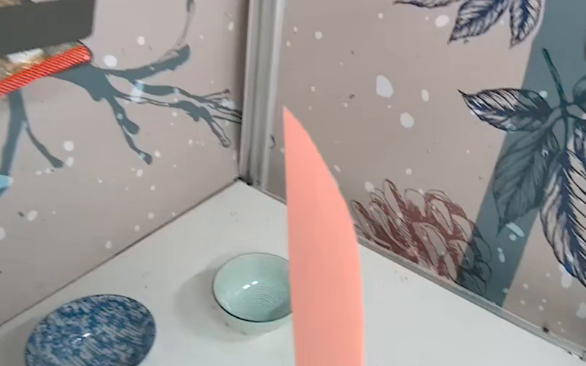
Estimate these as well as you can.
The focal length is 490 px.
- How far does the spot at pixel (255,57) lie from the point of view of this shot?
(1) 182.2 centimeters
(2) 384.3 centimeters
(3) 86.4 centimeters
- 3
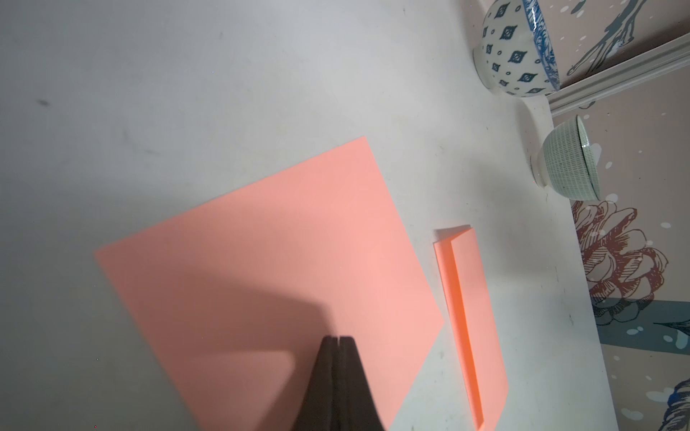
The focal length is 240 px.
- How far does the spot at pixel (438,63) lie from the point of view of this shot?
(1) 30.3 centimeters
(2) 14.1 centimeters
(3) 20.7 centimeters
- 3
